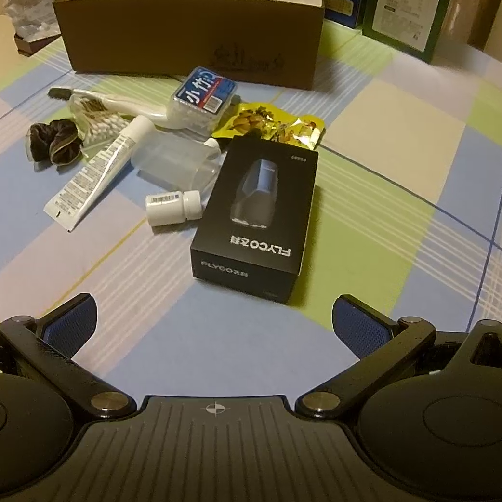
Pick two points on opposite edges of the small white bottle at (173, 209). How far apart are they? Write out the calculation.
Physical size ≈ 2.6 cm
Endpoints: (171, 191), (175, 223)
Apparent size = √((175 - 171)² + (223 - 191)²) = 32 px
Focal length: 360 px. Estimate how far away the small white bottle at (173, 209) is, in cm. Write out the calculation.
Distance from the camera = focal length × physical size / apparent size = 360 × 2.6 / 32 = 29.2 cm
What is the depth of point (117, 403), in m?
0.06
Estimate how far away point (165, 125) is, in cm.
37.5
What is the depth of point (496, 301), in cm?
24.8
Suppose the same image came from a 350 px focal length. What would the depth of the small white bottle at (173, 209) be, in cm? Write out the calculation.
Distance from the camera = focal length × physical size / apparent size = 350 × 2.6 / 32 = 28.4 cm
